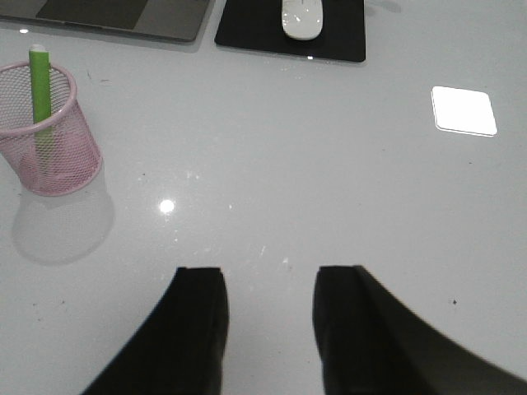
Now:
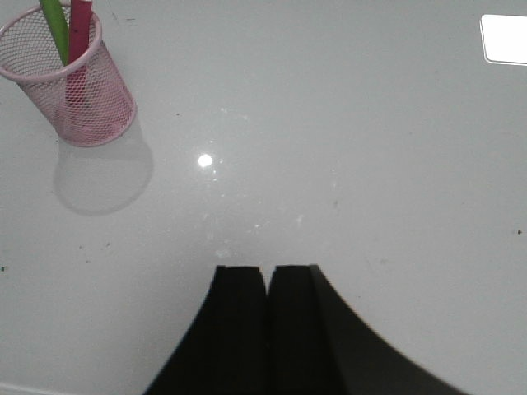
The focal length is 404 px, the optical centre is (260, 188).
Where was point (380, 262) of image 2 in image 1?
hidden
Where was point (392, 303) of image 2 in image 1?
hidden
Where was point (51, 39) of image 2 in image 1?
[26, 95]
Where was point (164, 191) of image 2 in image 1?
[124, 242]
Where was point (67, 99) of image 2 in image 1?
[37, 151]
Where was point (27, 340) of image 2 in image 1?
out of view
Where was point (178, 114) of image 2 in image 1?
[143, 169]
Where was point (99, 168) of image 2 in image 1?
[60, 217]
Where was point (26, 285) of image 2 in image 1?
out of view
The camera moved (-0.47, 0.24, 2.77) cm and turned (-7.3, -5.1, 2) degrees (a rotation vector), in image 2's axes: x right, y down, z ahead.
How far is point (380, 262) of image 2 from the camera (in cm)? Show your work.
Match in image 1: hidden, so can't triangulate
Depth ≈ 33.0 cm
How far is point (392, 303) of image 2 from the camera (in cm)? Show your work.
Match in image 1: hidden, so can't triangulate
Depth ≈ 31.5 cm
